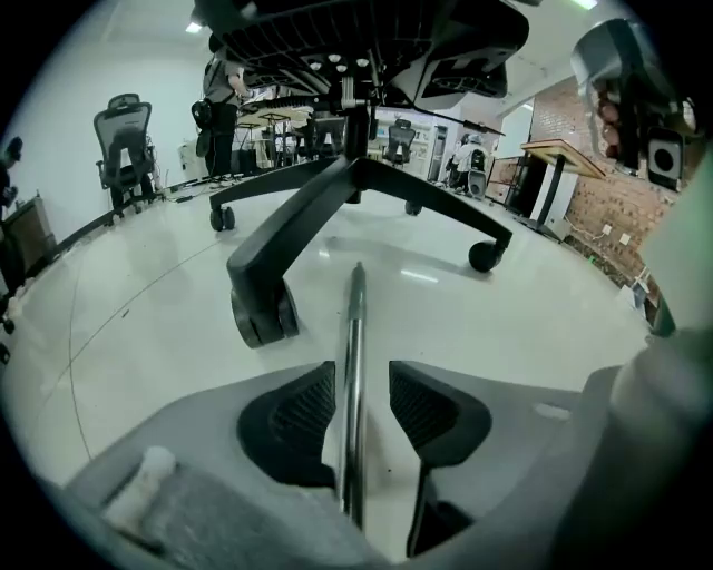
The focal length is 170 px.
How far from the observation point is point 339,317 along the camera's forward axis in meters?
0.197

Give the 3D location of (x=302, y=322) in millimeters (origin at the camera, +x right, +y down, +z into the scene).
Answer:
(-63, 47, 187)

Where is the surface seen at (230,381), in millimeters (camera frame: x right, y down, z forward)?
(-118, 93, 122)

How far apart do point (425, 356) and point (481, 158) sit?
3.289 meters

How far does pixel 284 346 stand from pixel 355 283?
0.128 m

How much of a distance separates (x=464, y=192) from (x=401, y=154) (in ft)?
4.453

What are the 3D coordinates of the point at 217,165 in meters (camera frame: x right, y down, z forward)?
(-1.328, -1.115, 1.138)

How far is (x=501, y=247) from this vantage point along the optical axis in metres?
0.268

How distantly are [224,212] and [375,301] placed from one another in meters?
0.413

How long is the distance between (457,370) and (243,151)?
3497mm

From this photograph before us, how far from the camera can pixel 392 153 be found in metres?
2.686

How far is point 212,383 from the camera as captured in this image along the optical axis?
115 mm

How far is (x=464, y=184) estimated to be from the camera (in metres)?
2.351

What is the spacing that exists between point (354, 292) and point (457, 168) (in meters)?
3.253

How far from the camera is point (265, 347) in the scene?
15.6cm

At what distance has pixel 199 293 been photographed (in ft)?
0.637

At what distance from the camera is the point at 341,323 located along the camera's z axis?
191mm

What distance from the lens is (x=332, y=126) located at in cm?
190.7
